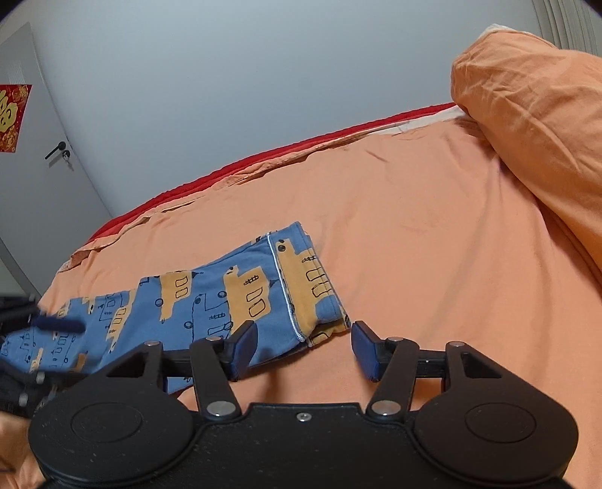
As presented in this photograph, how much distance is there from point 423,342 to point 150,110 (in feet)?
5.282

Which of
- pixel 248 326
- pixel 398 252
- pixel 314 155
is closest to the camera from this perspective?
pixel 248 326

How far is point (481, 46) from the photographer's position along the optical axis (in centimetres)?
23.7

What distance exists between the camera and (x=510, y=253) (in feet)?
0.595

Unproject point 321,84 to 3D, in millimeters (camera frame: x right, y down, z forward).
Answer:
(73, -878, 1228)

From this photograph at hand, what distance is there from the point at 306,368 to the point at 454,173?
0.283 meters

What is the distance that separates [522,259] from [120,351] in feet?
1.216

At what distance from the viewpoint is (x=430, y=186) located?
0.972 feet

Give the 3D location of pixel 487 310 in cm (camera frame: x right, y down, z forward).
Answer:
(12.0, 3.5, 15.8)

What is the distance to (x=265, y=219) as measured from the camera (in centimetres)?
35.2

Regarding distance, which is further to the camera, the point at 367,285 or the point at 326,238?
the point at 326,238

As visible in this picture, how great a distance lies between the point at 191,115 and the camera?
124.4 centimetres

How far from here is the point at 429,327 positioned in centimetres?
16.9

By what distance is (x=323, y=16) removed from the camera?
1008 millimetres

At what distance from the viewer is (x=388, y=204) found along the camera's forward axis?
29.2cm

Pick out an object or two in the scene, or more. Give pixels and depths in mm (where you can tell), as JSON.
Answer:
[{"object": "pillow", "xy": [527, 113], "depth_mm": 169}, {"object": "handle", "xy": [57, 151]}, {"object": "pants", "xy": [226, 297], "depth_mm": 242}, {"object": "red decoration", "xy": [11, 117]}]

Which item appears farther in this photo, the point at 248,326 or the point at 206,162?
the point at 206,162

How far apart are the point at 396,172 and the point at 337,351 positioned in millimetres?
262
